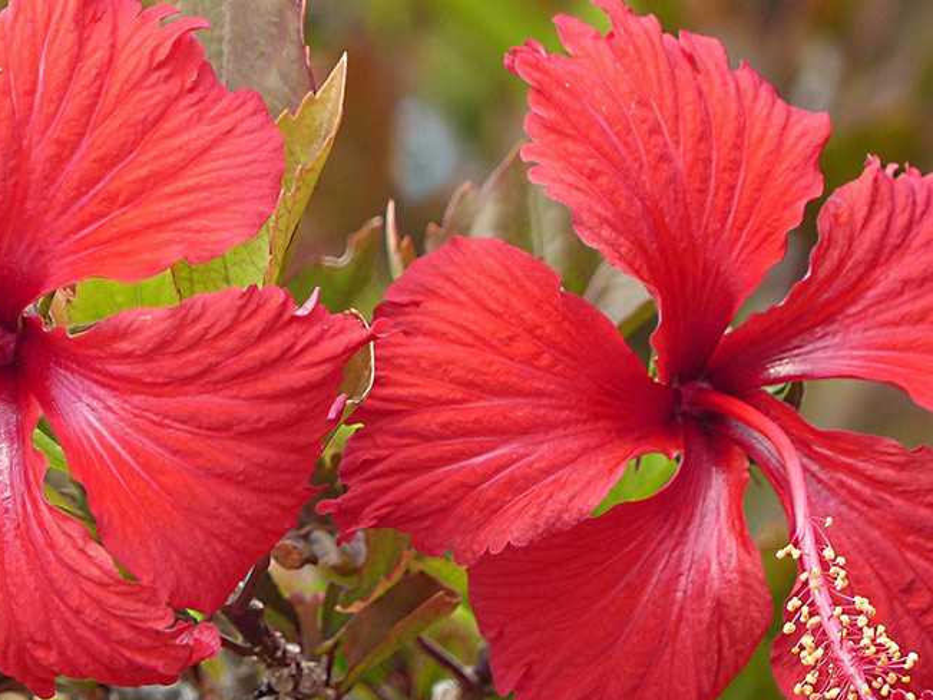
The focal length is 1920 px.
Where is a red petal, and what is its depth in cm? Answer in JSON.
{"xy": [495, 405], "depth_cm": 31.7}
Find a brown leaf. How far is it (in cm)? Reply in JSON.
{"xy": [393, 621], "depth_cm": 35.5}
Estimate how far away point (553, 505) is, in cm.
31.5
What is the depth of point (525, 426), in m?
0.318
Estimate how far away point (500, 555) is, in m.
0.324
